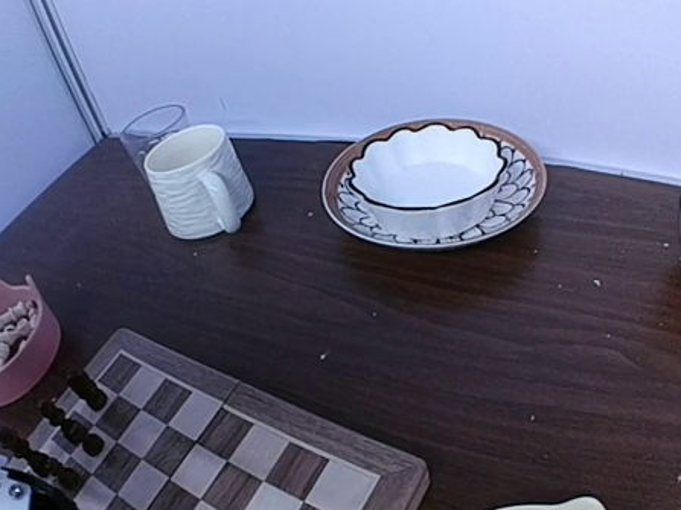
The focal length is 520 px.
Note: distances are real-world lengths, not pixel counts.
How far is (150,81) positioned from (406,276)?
0.543 meters

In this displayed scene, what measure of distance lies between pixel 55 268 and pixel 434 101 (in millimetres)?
483

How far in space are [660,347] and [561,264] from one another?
11.2 cm

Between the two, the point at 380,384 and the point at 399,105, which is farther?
the point at 399,105

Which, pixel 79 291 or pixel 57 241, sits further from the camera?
pixel 57 241

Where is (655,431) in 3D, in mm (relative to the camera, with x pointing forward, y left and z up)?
(277, -204, -112)

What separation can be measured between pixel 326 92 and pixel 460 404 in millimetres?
426

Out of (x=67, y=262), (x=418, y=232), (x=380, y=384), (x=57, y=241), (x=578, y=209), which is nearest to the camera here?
(x=380, y=384)

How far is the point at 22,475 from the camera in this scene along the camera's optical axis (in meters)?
0.194

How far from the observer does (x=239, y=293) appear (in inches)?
17.89

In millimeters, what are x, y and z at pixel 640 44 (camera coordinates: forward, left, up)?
(407, -281, 206)

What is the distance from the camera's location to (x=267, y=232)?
0.512 m

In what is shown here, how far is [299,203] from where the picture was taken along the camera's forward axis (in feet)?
1.772

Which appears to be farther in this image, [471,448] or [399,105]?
[399,105]

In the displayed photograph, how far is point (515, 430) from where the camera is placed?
304mm

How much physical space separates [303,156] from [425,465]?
1.381 ft

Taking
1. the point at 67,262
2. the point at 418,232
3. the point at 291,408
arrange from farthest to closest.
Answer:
the point at 67,262 → the point at 418,232 → the point at 291,408

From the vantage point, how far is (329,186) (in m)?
0.483

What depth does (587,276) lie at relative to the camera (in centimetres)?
38.7

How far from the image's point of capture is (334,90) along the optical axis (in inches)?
23.90

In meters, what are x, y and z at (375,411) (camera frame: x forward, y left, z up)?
(0.338, -0.023, -0.106)

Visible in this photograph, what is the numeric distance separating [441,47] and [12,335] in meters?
0.527

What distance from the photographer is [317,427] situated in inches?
12.24
